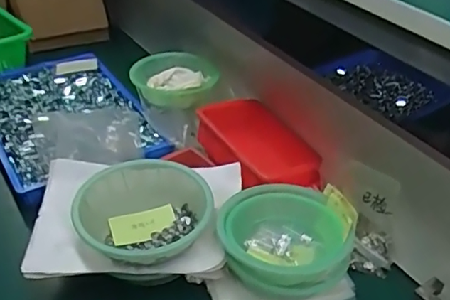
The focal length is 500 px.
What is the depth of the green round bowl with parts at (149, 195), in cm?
72.5
